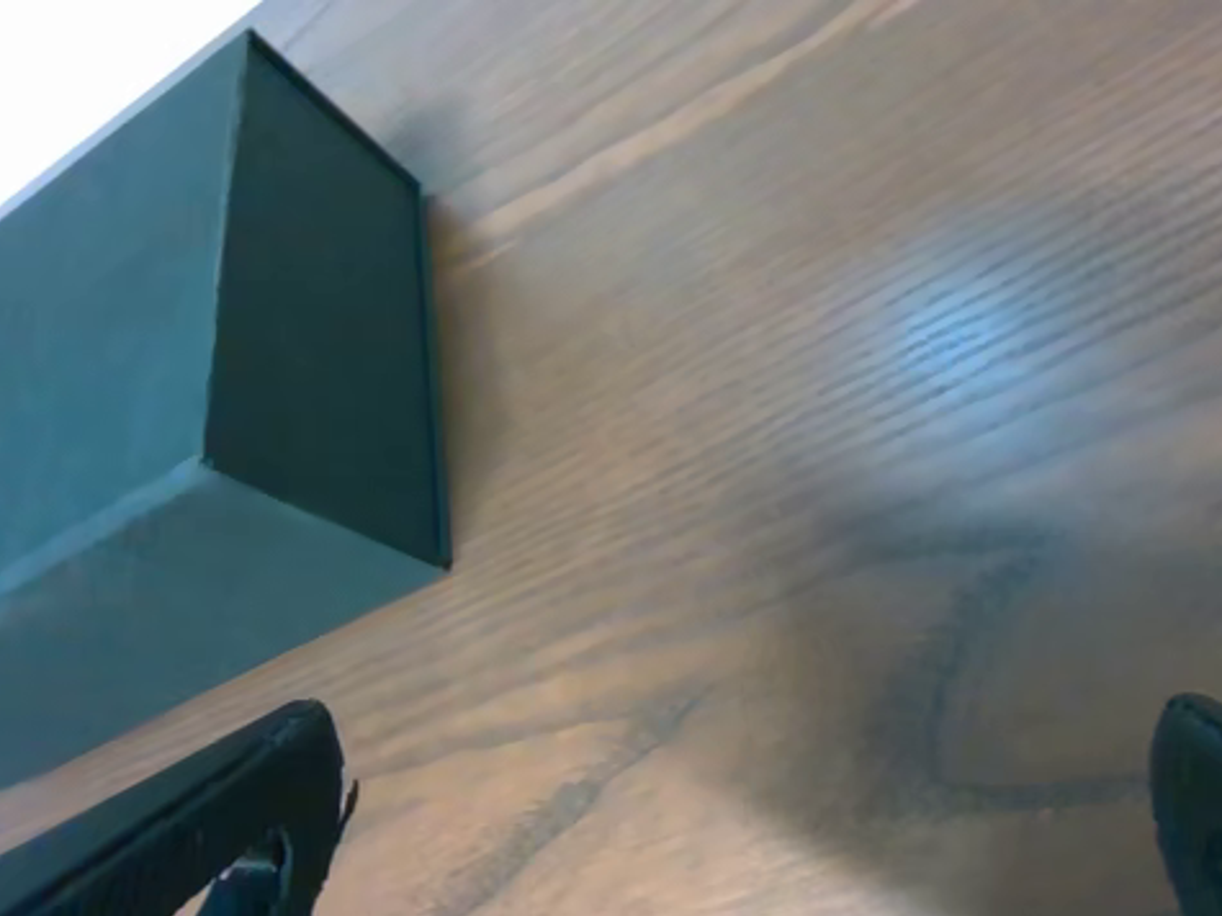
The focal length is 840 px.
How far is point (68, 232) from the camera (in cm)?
26.9
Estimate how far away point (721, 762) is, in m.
0.19
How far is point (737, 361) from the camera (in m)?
0.23
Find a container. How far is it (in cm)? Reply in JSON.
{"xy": [150, 441], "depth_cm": 19.4}
